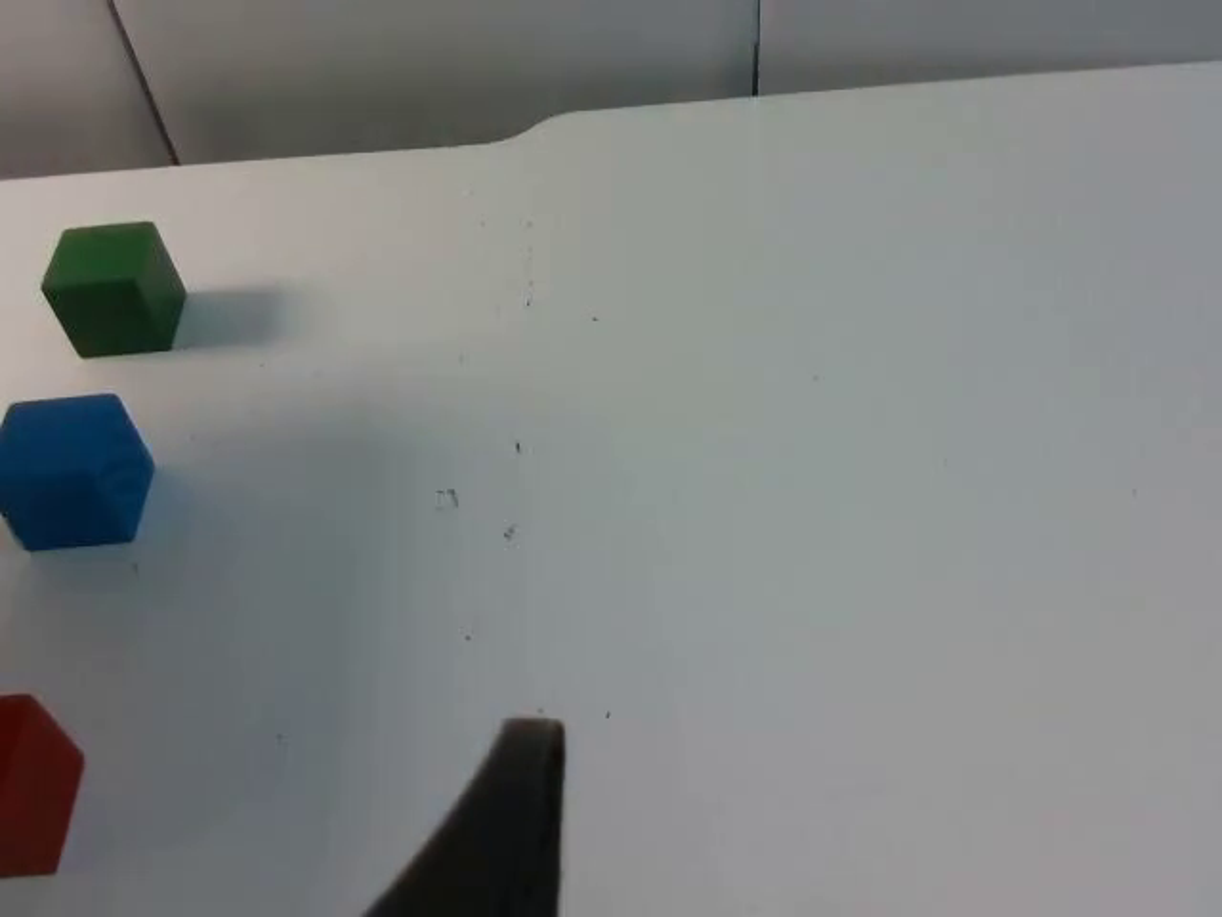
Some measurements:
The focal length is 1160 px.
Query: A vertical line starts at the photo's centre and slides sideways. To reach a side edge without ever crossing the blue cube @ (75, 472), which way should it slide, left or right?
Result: right
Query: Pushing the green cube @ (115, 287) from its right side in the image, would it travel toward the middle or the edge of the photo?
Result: the edge
